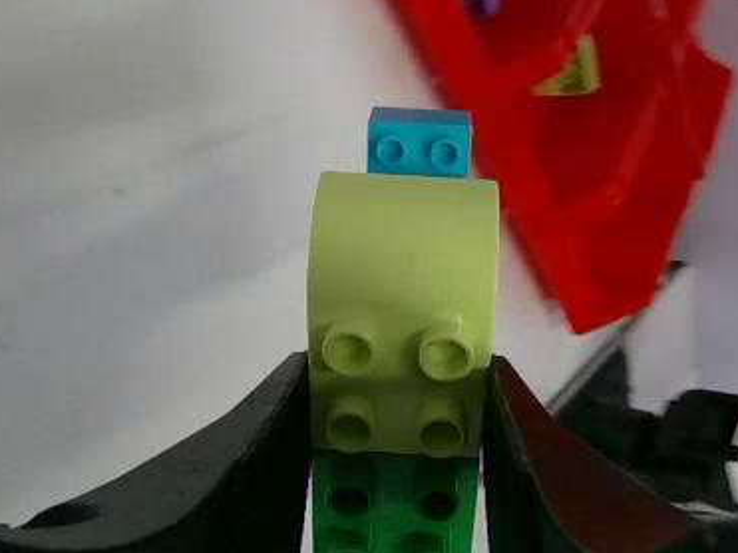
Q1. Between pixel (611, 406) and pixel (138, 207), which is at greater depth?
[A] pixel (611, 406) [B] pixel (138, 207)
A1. [A]

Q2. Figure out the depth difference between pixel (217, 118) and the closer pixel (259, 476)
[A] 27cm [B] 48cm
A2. [A]

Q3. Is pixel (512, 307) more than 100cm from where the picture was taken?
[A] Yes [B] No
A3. [B]

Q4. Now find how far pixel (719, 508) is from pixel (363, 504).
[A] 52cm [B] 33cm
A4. [A]

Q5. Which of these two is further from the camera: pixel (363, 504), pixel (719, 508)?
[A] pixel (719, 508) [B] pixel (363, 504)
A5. [A]

